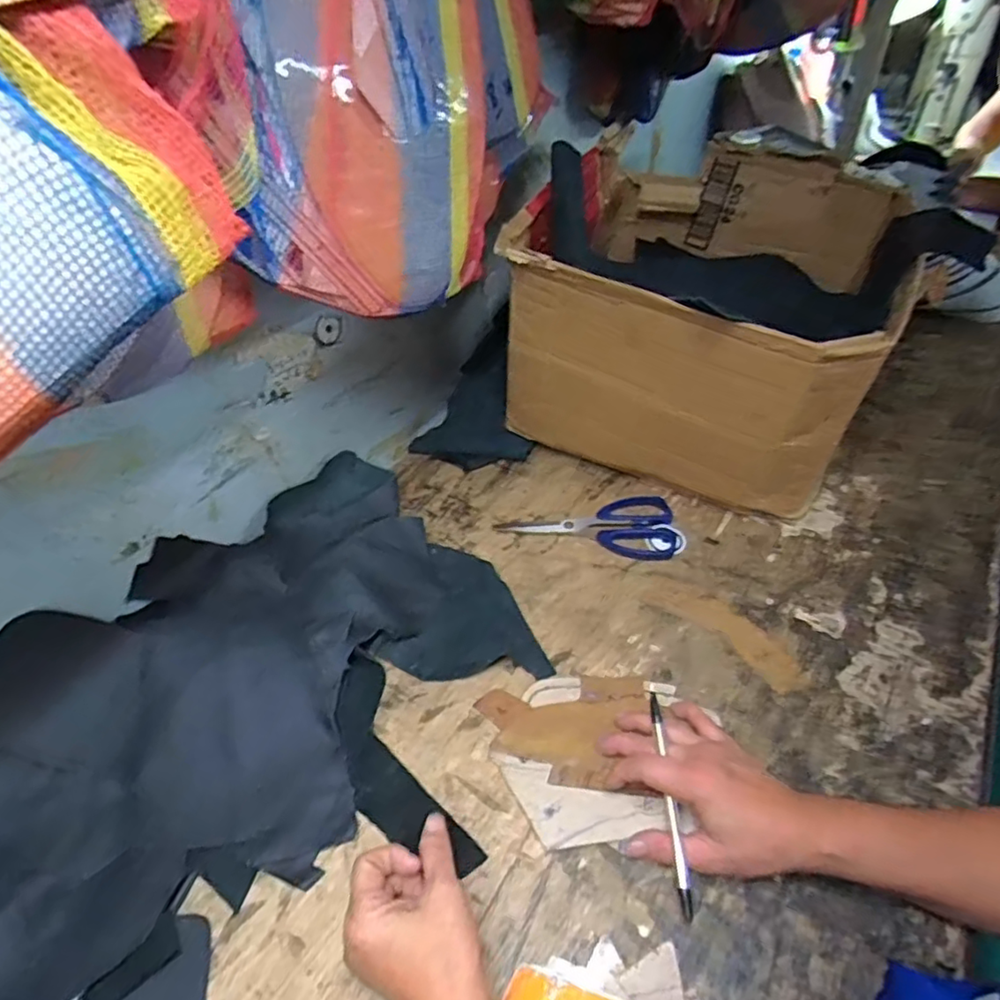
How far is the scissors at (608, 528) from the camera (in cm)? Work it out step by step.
Edges: (494, 529), (678, 529)
Real size parallel to the image plane ≈ 19.7 cm
Size in pixels = 678 - 494 = 184 px
Focal length ≈ 610 px
Depth = focal length · real size / size in pixels = 610 · 19.7 / 184 = 65.3 cm
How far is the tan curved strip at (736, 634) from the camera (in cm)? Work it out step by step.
Edges: (648, 576), (806, 685)
Real size parallel to the image plane ≈ 17.2 cm
Size in pixels = √((806 - 648)² + (685 - 576)²) = 192 px
Depth = focal length · real size / size in pixels = 610 · 17.2 / 192 = 54.6 cm
